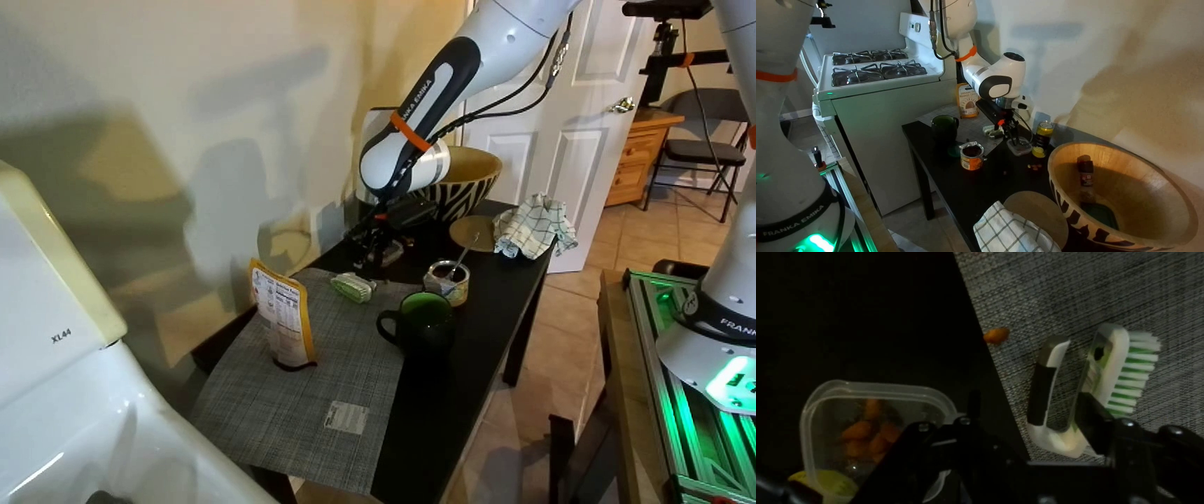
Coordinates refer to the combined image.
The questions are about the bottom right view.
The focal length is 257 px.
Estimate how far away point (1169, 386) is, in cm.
21.9
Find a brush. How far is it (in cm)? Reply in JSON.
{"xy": [1114, 367], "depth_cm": 15.9}
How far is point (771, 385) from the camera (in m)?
0.17
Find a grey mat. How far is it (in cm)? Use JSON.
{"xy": [1151, 291], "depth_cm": 18.1}
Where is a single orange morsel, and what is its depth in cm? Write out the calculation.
Position in the image: (997, 335)
Endpoints: (983, 338), (1008, 334)
Apparent size = √((1008 - 983)² + (338 - 334)²) = 25 px
Physical size ≈ 1.8 cm
Distance from the camera = focal length · physical size / apparent size = 257 · 1.8 / 25 = 18.5 cm
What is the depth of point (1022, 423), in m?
0.21
